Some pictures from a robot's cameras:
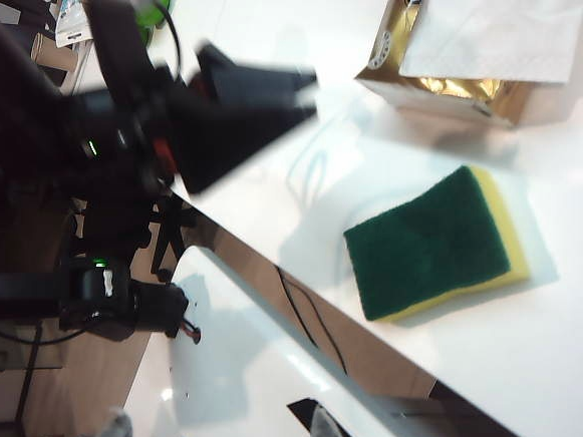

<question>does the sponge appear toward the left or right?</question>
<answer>Right.</answer>
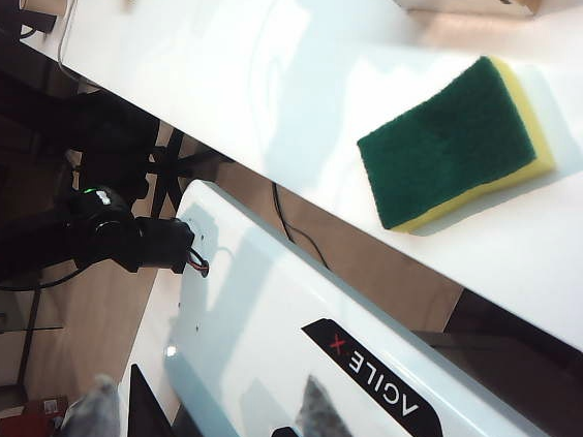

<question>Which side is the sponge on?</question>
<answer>Right.</answer>
